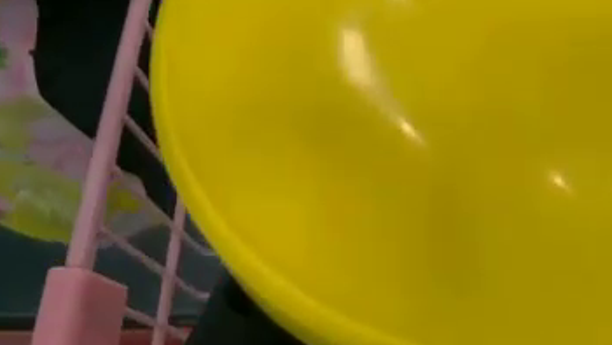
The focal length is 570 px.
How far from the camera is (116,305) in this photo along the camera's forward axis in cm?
18.3

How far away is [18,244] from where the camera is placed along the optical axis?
0.43 m

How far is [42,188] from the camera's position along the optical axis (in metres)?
0.35

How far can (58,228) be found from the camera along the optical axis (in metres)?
0.39

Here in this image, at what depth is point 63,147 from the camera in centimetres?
31.2

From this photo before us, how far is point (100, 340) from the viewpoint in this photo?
0.576 ft

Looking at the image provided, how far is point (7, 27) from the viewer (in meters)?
0.26

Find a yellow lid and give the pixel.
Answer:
(486, 112)
